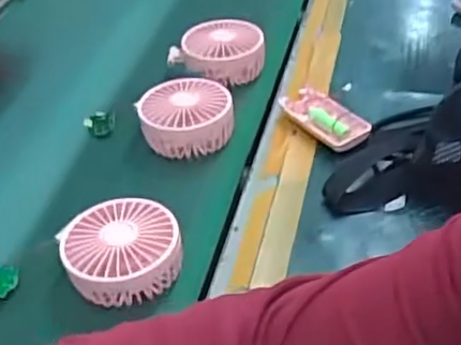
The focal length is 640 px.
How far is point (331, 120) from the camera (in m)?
0.608
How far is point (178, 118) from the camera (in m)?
0.599
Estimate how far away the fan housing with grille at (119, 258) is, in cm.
49.6
